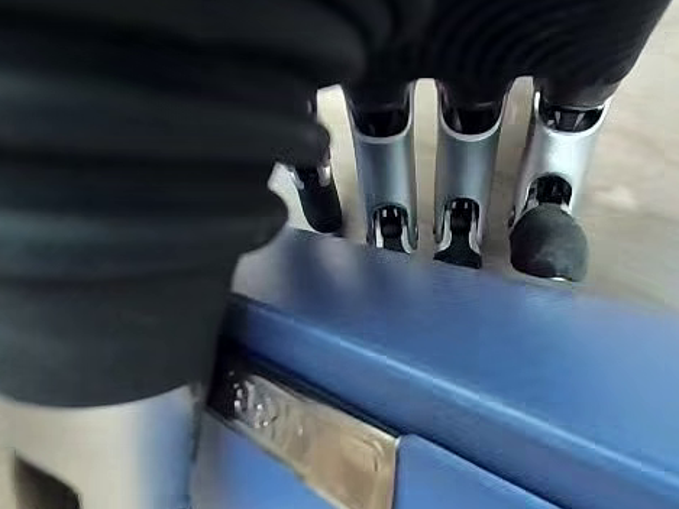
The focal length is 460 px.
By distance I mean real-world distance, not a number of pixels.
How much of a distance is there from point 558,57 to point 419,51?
2.6 cm

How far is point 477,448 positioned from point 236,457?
0.050 meters

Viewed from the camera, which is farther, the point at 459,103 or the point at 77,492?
the point at 459,103

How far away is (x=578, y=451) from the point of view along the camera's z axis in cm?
4.8

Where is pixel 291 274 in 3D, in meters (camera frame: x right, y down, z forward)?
(-0.010, 0.004, 0.093)

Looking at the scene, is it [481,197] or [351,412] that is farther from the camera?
[481,197]

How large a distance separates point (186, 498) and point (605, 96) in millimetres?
124

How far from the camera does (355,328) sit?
7.1 cm

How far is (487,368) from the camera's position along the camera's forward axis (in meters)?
0.063

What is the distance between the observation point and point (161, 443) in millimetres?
69

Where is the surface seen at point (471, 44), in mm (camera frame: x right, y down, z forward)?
(22, -35, 79)

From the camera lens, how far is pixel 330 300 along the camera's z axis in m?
0.082

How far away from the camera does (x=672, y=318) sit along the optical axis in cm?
8.9

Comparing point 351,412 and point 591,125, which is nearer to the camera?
point 351,412

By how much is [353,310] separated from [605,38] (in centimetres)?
6.3

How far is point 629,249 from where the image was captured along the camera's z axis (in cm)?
14.9

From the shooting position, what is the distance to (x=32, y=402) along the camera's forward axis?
6.1 cm
